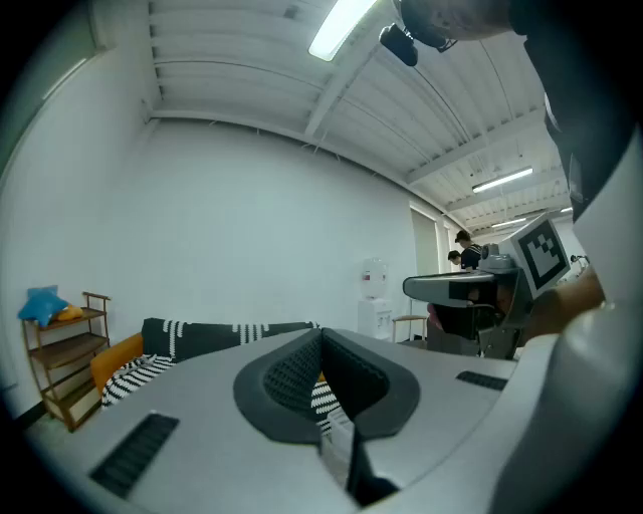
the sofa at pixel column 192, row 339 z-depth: 0.93 m
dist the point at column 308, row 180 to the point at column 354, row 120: 1.01 m
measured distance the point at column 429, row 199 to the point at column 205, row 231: 4.19 m
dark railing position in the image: no dark railing visible
